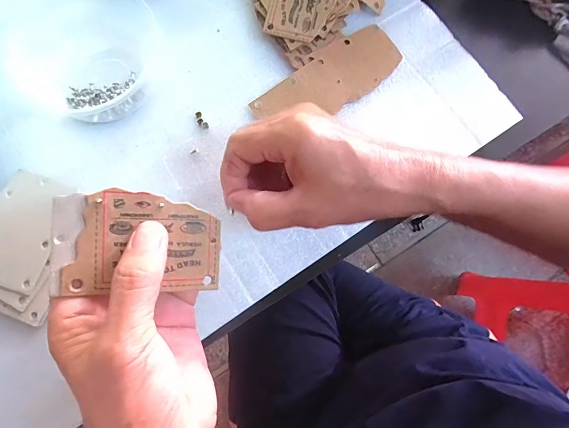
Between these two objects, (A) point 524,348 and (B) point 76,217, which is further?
(A) point 524,348

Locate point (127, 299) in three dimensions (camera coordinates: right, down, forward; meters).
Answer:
(-0.072, 0.039, 0.163)

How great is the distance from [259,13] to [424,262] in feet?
2.86

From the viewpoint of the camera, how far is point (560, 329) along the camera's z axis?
3.270 feet

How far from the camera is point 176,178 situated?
286 millimetres

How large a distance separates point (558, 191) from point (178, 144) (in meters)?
0.27

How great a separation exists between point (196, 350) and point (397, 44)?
0.30 m

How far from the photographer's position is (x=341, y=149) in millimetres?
200

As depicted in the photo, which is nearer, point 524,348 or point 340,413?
point 340,413

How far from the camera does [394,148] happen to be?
21.0 cm

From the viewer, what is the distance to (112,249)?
0.19m

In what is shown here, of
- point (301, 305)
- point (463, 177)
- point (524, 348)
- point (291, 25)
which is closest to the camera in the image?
point (463, 177)

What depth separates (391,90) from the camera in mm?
308

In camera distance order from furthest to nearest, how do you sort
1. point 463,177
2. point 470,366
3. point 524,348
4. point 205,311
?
point 524,348, point 470,366, point 205,311, point 463,177

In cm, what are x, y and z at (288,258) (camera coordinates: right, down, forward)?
(0.3, 3.4, 27.3)

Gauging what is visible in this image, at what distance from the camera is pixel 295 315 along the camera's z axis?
0.42 meters

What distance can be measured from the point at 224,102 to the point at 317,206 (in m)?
0.15

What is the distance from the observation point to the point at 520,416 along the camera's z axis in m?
0.25

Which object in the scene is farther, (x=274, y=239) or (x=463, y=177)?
(x=274, y=239)

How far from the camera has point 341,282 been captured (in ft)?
1.54

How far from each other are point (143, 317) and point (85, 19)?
0.910 feet

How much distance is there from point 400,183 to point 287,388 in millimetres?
284

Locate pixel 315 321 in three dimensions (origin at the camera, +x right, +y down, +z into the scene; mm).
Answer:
(37, 128, 424)
